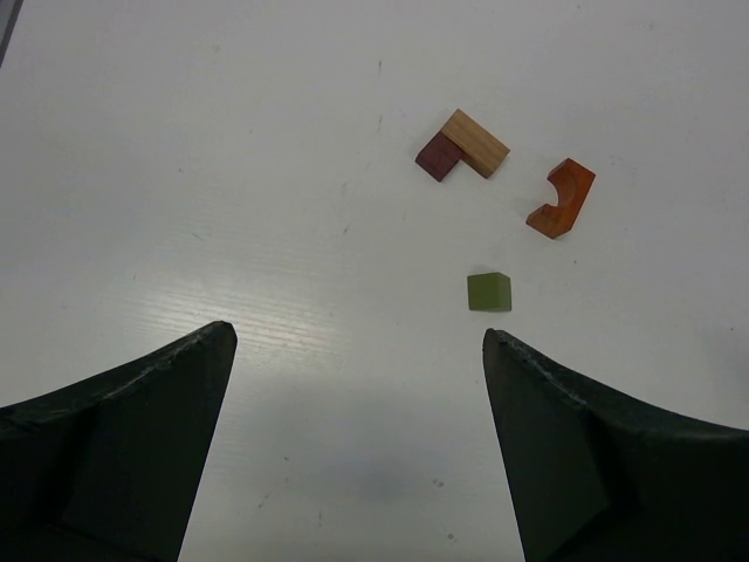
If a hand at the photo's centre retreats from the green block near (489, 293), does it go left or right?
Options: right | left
left
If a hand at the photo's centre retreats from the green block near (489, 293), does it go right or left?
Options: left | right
left
